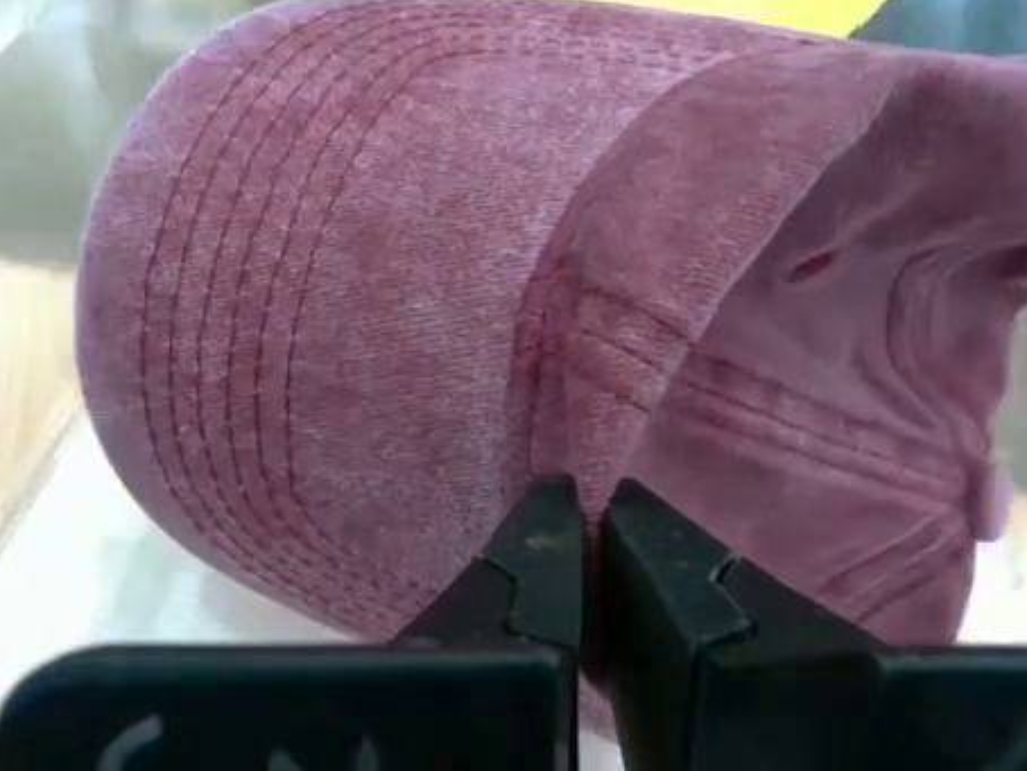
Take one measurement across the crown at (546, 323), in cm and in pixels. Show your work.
Real span ≈ 17.4 cm
Opposite edges: (80, 293), (1008, 354)
Span in pixels = √((1008 − 80)² + (354 − 293)²) = 930 px
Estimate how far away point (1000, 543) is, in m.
0.267
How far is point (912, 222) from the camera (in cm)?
12.9
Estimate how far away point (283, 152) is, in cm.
11.2
